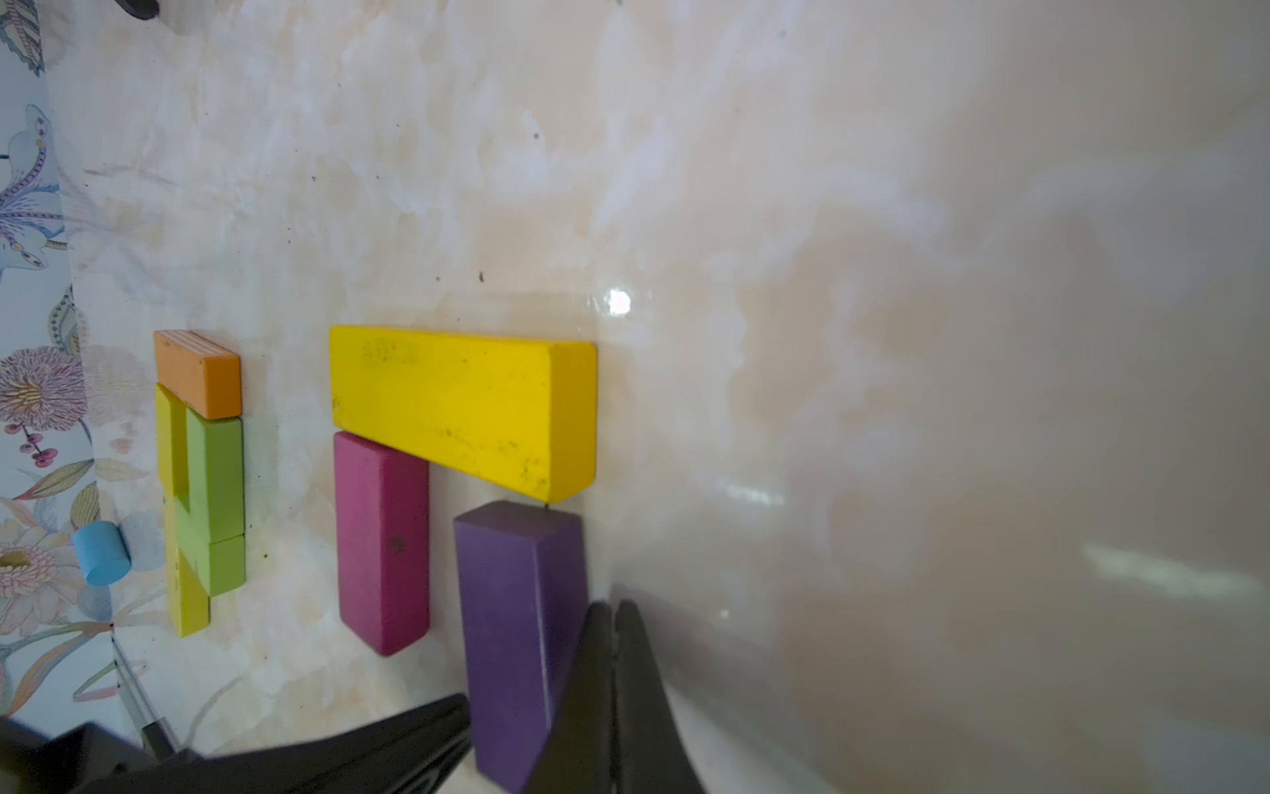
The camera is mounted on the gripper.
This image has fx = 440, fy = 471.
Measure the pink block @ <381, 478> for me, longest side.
~0.060 meters.
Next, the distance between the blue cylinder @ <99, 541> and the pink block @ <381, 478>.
~0.543 meters.
